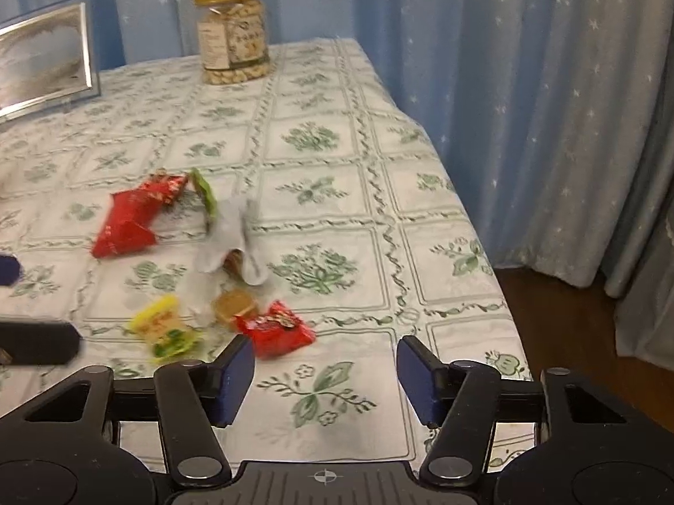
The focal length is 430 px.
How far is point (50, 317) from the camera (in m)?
0.233
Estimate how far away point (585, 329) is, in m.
1.119
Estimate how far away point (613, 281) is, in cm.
111.7
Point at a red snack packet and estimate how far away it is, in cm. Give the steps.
Position in the image: (279, 332)
Edge pixels: (267, 309), (284, 353)
Apparent span = √((284 - 267)² + (353 - 309)²) = 47 px
Physical span ≈ 2.4 cm
Depth = focal length × physical span / apparent span = 430 × 2.4 / 47 = 22.0 cm
